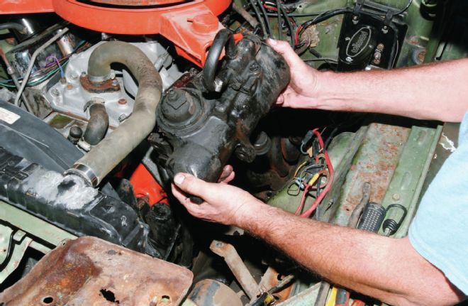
I'd like to know the distance between the point at (x=361, y=42) and the wire bundle at pixel (x=314, y=174). Answer in m.
0.35

Depth reading at the point at (x=14, y=3), in m?
1.49

From the camera, how far is the wire bundle at pixel (x=314, y=174), in m?
1.50

Quick one: depth of the point at (x=361, y=42), in m?
1.59

How much distance separates the camera from the point at (x=18, y=53), in m?
1.49

What's the range from the camera to the point at (x=435, y=116), in m?
1.47

